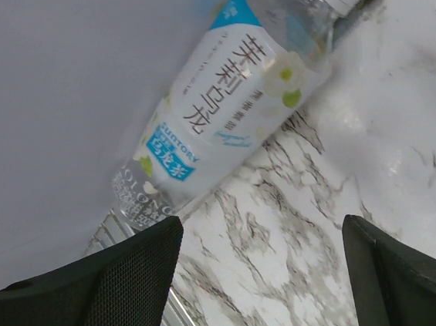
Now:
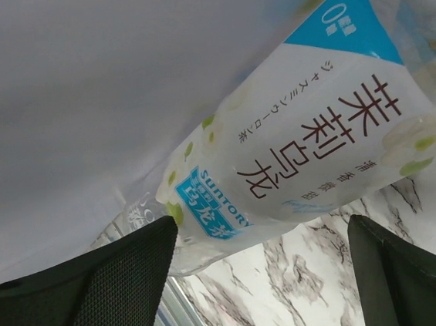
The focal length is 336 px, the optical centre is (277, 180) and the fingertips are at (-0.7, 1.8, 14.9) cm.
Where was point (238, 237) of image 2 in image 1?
[191, 176]
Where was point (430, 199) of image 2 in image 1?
[327, 140]
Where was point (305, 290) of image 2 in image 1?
[257, 243]
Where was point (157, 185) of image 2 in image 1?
[135, 149]
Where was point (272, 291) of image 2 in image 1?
[234, 252]
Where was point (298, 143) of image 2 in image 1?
[215, 86]
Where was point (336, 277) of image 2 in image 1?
[277, 224]
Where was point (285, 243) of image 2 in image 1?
[238, 203]
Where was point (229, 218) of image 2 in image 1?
[182, 157]
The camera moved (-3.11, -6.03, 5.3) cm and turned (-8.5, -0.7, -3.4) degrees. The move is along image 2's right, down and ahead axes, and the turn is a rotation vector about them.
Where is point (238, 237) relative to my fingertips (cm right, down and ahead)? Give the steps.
Match in image 1: (191, 176)
Lens distortion: small
With the camera's turn undone = (191, 176) rotated by (8.5, 0.7, 3.4) degrees = (196, 121)
Disparity in y = 121 - 237 = -116 px
Pixels from centre = 121 - 180 = -59 px
Depth = (focal length · move down - pixels from centre · move ahead) / disparity = (336 · (-6.03) - (-59) · 5.3) / (-116) = (-2026.08 - (-312.7)) / (-116) = -1713.38 / (-116) = 14.8 cm
Right of the camera = (x - centre x) · depth / focal length = (238 - 277) · 14.8 / 336 = -1.7 cm
Down from the camera = (y - centre y) · depth / focal length = (237 - 180) · 14.8 / 336 = 2.5 cm
Offset = (right, down, depth) - fingertips = (-1.7, 2.5, 14.8) - (-0.7, 1.8, 14.9) = (-1.0, 0.7, -0.1) cm
Would the fingertips close on that exact spot? yes
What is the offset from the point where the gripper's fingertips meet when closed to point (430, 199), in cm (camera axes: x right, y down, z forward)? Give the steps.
Match in image 1: (327, 140)
Lens distortion: small
With the camera's turn undone = (327, 140) rotated by (8.5, 0.7, 3.4) degrees = (337, 91)
Disparity in y = 91 - 199 = -108 px
Pixels from centre = 91 - 180 = -89 px
Depth = (focal length · move down - pixels from centre · move ahead) / disparity = (336 · (-6.03) - (-89) · 5.3) / (-108) = (-2026.08 - (-471.7)) / (-108) = -1554.38 / (-108) = 14.4 cm
Right of the camera = (x - centre x) · depth / focal length = (430 - 277) · 14.4 / 336 = 6.6 cm
Down from the camera = (y - centre y) · depth / focal length = (199 - 180) · 14.4 / 336 = 0.8 cm
Offset = (right, down, depth) - fingertips = (6.6, 0.8, 14.4) - (-0.7, 1.8, 14.9) = (7.3, -1.0, -0.5) cm
Would the fingertips close on that exact spot? no
